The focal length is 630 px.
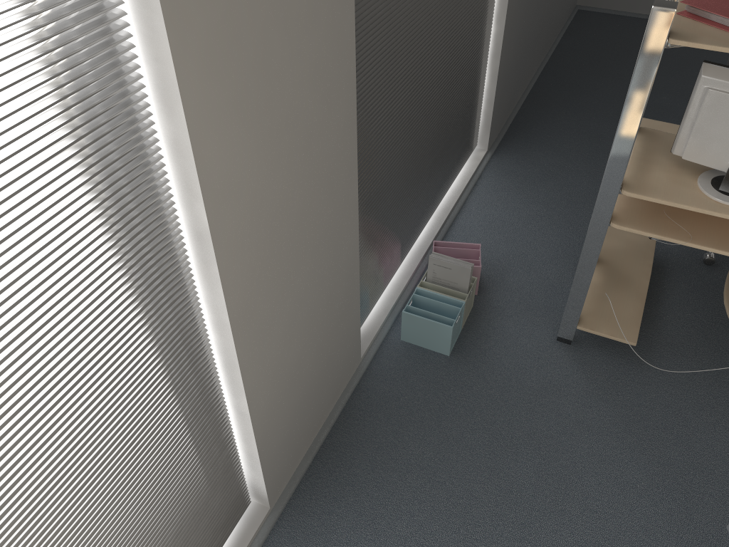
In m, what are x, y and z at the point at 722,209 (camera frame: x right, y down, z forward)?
(1.32, -0.24, 2.32)

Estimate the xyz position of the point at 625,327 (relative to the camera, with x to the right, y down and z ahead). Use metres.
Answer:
(1.20, 0.25, 2.90)

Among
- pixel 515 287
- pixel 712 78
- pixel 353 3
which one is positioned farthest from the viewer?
pixel 515 287

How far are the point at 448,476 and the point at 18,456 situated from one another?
169cm

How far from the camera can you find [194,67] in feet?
4.16

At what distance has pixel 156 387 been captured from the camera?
5.14ft

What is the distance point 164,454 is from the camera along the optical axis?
169 cm

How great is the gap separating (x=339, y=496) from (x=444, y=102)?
1968 millimetres

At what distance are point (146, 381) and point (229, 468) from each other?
68cm

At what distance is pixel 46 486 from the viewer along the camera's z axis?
1301 mm

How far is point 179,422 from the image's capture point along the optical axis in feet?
5.59

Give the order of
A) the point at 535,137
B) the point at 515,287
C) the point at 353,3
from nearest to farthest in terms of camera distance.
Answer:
the point at 353,3 → the point at 515,287 → the point at 535,137

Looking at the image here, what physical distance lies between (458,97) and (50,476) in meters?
2.81

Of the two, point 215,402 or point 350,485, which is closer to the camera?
point 215,402

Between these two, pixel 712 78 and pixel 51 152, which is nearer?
pixel 51 152

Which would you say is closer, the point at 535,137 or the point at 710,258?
the point at 710,258

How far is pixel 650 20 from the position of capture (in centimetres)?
202

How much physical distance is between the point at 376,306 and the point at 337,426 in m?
0.69

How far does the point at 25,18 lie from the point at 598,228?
2176 millimetres

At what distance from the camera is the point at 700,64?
534 cm

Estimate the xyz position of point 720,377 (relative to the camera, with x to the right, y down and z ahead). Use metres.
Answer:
(1.61, 0.47, 2.86)

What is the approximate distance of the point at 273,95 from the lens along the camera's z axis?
157cm

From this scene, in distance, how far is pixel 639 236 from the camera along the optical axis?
134 inches
